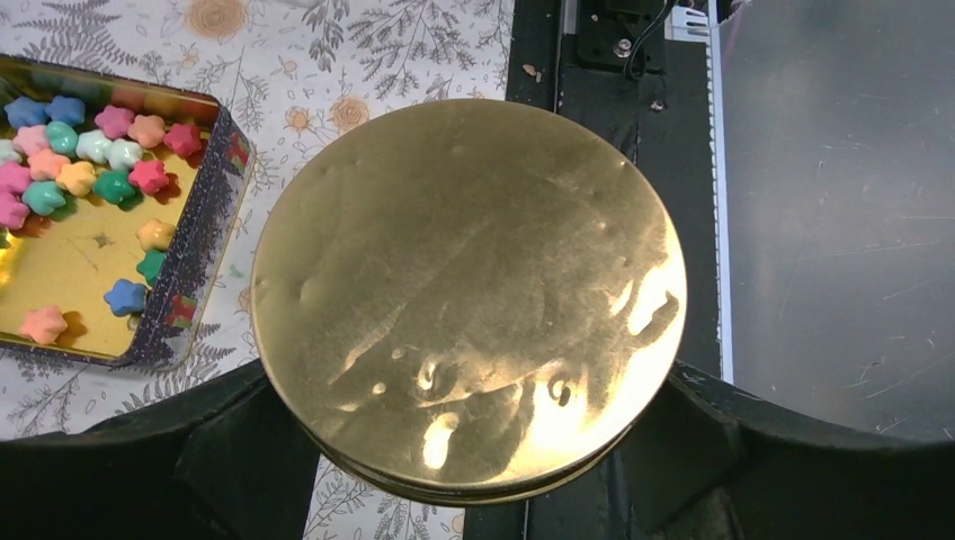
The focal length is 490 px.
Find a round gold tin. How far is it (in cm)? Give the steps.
Position in the image: (466, 293)
Edges: (305, 428), (636, 167)
Span in pixels = √((636 - 305)² + (428 - 167)²) = 422 px
True span ≈ 7.9 cm
Distance from the camera = focal length × true span / span in pixels = 490 × 7.9 / 422 = 9.2 cm
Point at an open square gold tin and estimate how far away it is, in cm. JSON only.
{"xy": [197, 270], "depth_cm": 30.1}
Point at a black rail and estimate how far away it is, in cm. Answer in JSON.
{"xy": [586, 69], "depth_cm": 38.2}
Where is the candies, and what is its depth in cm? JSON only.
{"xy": [85, 168], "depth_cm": 32.0}
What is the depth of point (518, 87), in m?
0.394
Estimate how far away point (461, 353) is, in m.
0.083
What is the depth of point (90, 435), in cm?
6.1
